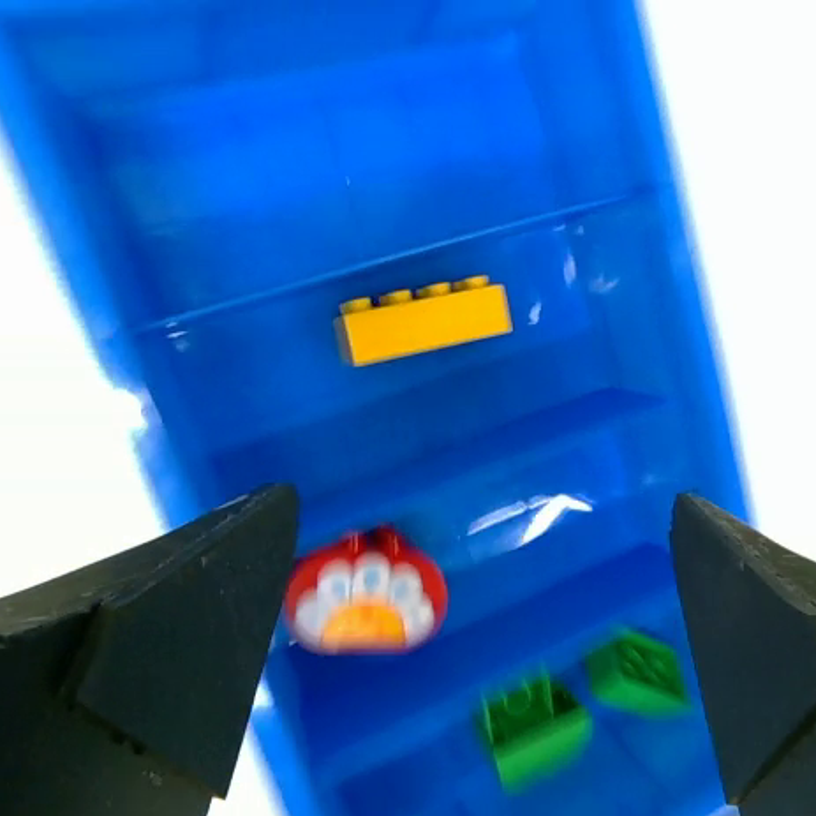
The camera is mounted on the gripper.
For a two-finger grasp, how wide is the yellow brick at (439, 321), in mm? 19 mm
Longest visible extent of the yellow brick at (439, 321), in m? 0.066 m
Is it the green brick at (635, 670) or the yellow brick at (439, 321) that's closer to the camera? The yellow brick
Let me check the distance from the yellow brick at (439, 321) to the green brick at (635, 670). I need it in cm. 18.8 cm
